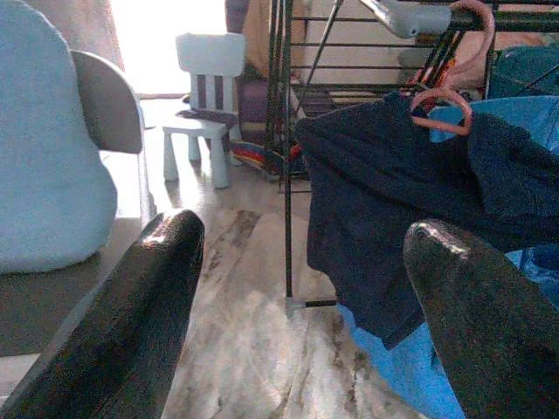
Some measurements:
- Estimate the camera's range to the spot at pixel [420, 127]. Tell me briefly.
- Around 0.42 m.
- Give the 3D distance separating the spot at pixel [469, 116] and the spot at pixel [128, 133]. Answer in a sentence.
- That's roughly 0.58 m.
- Along the optical axis, what's the offset from the spot at pixel [485, 256] to the spot at pixel [344, 245]? Answer in a sentence.
- The spot at pixel [344, 245] sits 0.49 m further back.
- For the log: distance between the spot at pixel [53, 50] and the spot at pixel [344, 245]? Answer in a sentence.
- I'd say 0.58 m.
